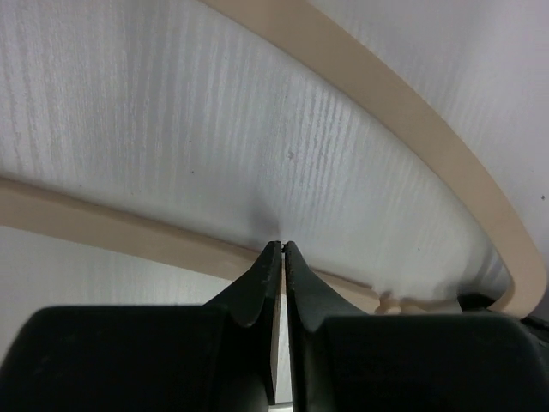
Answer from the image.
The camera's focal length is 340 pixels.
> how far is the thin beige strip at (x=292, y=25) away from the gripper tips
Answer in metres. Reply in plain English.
The gap from the gripper tips to the thin beige strip at (x=292, y=25) is around 0.088 metres.
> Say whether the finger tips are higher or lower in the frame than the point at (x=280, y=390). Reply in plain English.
The finger tips are higher in the frame.
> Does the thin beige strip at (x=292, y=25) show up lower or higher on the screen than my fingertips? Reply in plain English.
In the picture, the thin beige strip at (x=292, y=25) appears higher than the fingertips.
